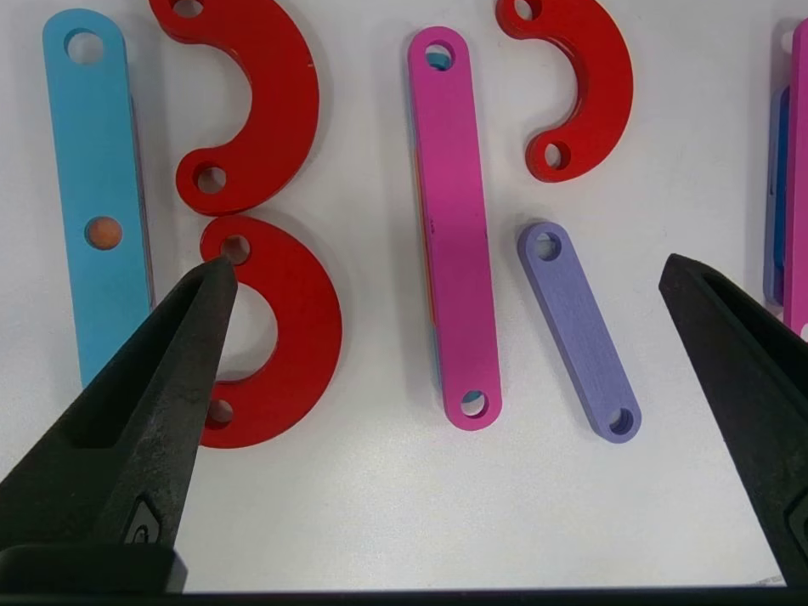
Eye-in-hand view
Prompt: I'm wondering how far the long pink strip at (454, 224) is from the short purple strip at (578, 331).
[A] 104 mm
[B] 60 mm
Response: [B] 60 mm

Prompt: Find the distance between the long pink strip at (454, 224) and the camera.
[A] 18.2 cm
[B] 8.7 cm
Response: [A] 18.2 cm

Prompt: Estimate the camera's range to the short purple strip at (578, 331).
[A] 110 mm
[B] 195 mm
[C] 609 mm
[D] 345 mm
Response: [B] 195 mm

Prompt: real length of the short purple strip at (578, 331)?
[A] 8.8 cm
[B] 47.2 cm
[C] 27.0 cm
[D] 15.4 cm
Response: [A] 8.8 cm

